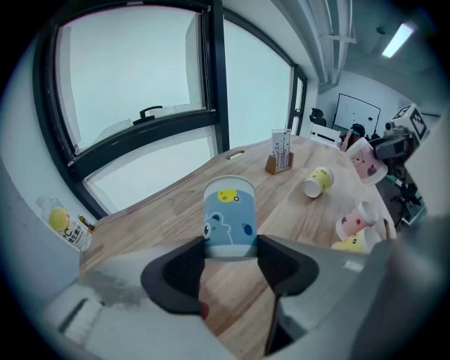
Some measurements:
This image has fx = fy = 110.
Prompt: For a two-finger grasp, how wide is the blue paper cup at (228, 197)? Roughly is fine.
Response: 50mm

Prompt: Distance of the yellow-printed cup at (320, 179) from the lens? Roughly is fine.
Response: 226mm

Prompt: I want to know how far the blue paper cup at (228, 197) is from the yellow-printed cup at (320, 179). Roughly is fine.
Response: 274mm

